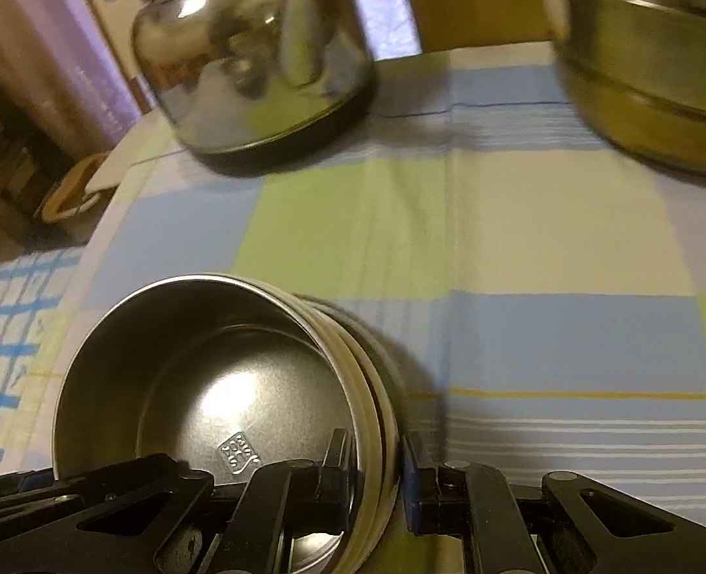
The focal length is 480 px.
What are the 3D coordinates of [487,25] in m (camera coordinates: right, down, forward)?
(0.149, -0.302, 0.482)

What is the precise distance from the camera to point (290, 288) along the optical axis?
1.182 feet

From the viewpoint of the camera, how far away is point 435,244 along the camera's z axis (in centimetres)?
34.6

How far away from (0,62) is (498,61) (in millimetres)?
2018

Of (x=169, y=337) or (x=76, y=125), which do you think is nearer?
(x=169, y=337)

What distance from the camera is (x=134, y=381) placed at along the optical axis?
164 millimetres

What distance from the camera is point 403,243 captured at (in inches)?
14.00

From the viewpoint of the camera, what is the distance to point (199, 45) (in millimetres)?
364

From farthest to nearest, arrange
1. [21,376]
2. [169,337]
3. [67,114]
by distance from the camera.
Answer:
1. [67,114]
2. [21,376]
3. [169,337]

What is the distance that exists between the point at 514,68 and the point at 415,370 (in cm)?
35.4

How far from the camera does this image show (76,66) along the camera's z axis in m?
1.472

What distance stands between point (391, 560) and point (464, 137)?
1.113 feet

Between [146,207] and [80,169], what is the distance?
1671 mm

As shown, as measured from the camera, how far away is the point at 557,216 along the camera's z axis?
0.328 m

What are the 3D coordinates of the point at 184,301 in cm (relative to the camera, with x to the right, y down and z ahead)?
(-5.6, 0.4, 15.6)

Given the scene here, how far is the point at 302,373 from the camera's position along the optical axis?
16.7 cm

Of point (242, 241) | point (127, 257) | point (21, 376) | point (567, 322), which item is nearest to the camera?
point (567, 322)

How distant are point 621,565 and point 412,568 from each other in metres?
0.192

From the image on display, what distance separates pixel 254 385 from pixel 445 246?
0.210 meters

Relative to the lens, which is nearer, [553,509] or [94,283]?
[553,509]

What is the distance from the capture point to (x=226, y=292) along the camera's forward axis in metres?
0.154

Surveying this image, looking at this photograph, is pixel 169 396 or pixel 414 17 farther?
pixel 414 17

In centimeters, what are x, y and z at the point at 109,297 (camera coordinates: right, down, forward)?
(-23.0, 0.6, 41.9)
